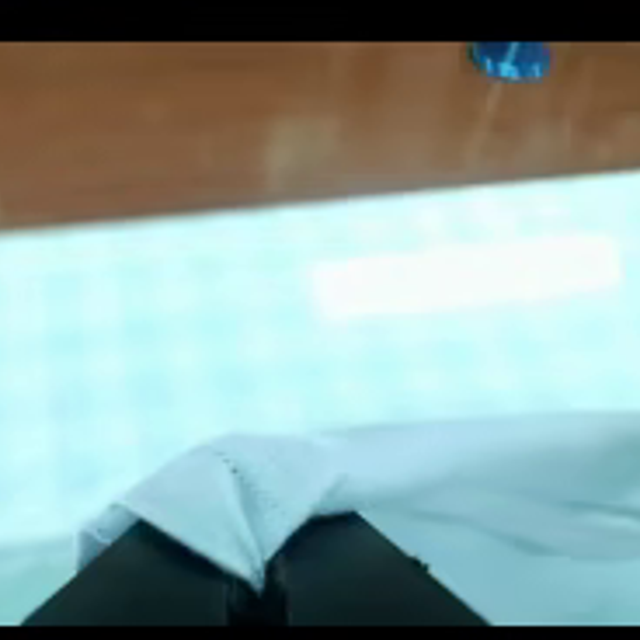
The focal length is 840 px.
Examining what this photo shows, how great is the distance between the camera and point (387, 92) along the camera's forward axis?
1.119 meters

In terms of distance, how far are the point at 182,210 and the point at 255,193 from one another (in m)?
0.089

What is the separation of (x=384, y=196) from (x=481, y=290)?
0.552 feet

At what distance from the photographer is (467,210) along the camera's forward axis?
992mm

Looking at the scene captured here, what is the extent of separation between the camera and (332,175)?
100.6 centimetres

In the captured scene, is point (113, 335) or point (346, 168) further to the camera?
point (346, 168)

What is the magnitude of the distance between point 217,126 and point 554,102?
45.6 cm

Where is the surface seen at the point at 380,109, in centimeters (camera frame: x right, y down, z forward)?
(7.8, -27.1, 109.4)

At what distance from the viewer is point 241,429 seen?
0.773 meters

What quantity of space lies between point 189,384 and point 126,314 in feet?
0.345

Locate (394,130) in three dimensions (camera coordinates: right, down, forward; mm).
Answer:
(94, -239, 1071)

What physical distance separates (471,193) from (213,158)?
30.9cm

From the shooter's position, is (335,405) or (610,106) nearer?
(335,405)

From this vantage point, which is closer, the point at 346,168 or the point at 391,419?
the point at 391,419

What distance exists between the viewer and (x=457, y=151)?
106.1 centimetres

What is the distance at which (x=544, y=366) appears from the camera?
86.7 cm

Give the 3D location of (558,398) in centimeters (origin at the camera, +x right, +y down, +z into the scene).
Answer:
(23.6, 7.8, 84.5)

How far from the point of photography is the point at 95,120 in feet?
3.332

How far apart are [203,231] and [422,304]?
0.824 feet

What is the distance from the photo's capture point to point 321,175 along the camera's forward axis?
39.53 inches

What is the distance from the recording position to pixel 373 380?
0.828m
